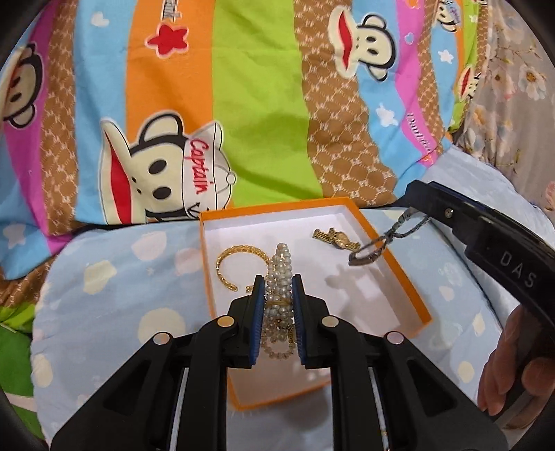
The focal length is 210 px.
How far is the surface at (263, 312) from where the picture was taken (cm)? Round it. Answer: Depth: 10cm.
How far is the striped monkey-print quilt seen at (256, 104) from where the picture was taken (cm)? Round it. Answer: Depth: 28cm.
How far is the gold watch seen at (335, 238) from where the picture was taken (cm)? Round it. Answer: Depth: 26cm.
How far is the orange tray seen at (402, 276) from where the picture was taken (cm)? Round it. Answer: Depth: 21cm.
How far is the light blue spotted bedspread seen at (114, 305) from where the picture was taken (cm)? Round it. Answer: Depth: 16cm.
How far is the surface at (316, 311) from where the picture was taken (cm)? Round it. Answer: Depth: 9cm.
